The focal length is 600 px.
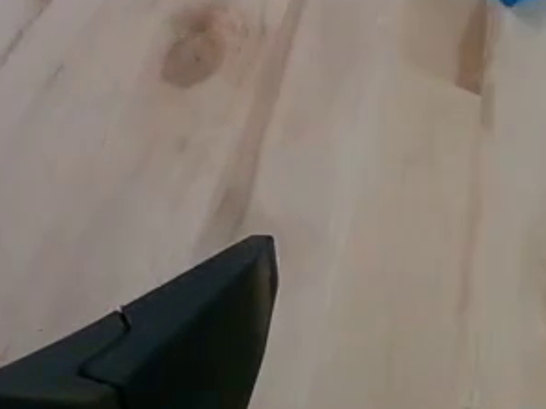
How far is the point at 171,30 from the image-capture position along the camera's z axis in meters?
0.213

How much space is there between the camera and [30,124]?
0.614 feet

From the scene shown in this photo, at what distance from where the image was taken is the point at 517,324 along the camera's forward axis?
198mm

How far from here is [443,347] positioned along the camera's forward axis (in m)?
0.189

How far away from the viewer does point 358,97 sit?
0.222 metres

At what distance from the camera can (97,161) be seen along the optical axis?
187 millimetres

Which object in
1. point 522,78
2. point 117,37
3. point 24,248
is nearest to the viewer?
point 24,248

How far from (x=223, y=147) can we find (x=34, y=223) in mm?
57

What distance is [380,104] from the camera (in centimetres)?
22.4

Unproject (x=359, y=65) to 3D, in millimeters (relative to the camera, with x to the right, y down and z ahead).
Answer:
(34, -54, 230)

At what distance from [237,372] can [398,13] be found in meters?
0.196

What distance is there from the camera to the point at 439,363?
0.611 ft

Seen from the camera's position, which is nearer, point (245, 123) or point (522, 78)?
point (245, 123)

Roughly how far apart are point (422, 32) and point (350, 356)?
142 millimetres

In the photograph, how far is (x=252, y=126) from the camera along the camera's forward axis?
20.5 cm

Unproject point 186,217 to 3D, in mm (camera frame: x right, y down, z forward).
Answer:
(-24, 4, 187)

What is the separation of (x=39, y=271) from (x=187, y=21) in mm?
98

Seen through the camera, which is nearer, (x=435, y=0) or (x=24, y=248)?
(x=24, y=248)

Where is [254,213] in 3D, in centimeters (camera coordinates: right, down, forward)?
(-0.5, 0.3, 19.3)

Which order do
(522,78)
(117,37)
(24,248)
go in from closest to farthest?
(24,248), (117,37), (522,78)

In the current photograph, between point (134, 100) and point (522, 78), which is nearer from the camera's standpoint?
point (134, 100)

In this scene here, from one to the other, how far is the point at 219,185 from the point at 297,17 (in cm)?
8.0

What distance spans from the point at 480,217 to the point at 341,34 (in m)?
0.090
